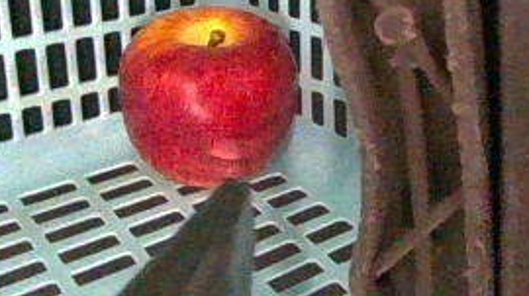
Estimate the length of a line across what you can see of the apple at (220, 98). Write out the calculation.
Actual size ≈ 7.7 cm
Edges: (120, 98), (296, 98)
Size in pixels = 296 - 120 = 176 px
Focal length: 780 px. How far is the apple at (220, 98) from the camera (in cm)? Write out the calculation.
Distance from the camera = focal length × actual size / size in pixels = 780 × 7.7 / 176 = 34.1 cm
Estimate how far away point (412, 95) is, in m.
0.078
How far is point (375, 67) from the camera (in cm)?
8.0
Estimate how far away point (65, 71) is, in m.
0.353
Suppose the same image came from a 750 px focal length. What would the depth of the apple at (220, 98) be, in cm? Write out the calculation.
Distance from the camera = focal length × actual size / size in pixels = 750 × 7.7 / 176 = 32.8 cm
